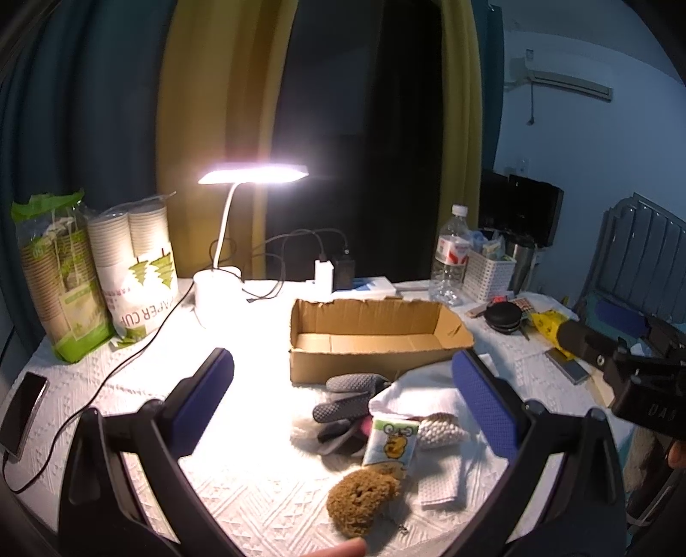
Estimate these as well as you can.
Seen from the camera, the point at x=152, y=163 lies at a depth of 0.44 m.
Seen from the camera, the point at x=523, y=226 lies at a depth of 1.57 m.
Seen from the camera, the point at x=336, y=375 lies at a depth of 0.33 m.
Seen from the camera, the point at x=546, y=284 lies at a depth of 1.71 m.
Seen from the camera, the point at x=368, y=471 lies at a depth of 0.20 m.
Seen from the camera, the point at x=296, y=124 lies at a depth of 0.76 m.
